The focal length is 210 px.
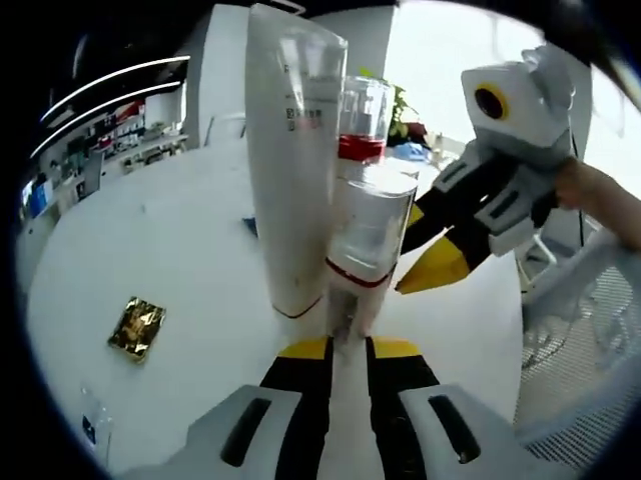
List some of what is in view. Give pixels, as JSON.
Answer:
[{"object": "small gold sachet", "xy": [137, 327]}]

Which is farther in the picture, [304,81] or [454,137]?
[454,137]

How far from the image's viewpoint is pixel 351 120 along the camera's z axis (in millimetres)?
103

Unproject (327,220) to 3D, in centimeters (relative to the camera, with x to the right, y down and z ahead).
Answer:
(-0.7, -1.2, 9.8)

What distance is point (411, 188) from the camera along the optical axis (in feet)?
0.26

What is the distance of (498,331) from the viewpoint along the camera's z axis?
0.16m

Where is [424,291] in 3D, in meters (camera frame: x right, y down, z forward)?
(0.083, 0.045, 0.198)

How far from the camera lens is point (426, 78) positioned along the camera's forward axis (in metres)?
1.52

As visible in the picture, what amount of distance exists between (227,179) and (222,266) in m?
0.29

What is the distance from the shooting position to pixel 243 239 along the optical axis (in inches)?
9.24

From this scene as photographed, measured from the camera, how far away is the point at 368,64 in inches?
65.98

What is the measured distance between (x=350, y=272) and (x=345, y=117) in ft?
0.27

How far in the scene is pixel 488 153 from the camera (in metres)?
0.12

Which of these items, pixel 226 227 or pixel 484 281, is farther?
pixel 226 227

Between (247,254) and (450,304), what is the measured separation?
0.711ft

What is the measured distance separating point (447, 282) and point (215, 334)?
0.554 feet

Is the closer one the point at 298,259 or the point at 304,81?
the point at 304,81

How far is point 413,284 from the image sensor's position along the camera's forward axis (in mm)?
123
